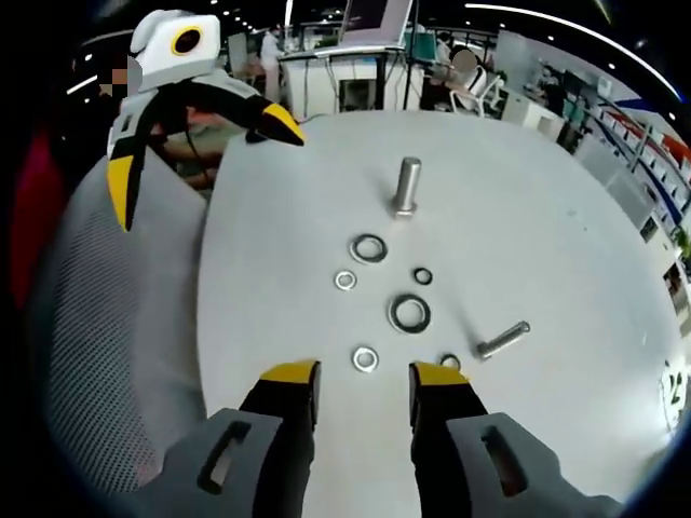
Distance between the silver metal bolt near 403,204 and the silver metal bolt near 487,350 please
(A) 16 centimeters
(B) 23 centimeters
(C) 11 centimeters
A
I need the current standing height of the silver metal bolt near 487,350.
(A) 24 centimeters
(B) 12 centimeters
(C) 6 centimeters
C
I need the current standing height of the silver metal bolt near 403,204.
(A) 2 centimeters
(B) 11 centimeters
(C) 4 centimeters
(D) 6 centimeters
D
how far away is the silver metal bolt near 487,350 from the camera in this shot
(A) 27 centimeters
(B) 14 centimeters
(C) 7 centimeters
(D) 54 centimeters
B
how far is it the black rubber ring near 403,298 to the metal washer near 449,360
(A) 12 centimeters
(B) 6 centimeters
B
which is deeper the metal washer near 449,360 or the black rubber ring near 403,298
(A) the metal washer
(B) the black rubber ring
B
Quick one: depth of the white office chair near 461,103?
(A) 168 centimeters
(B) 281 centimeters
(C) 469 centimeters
A
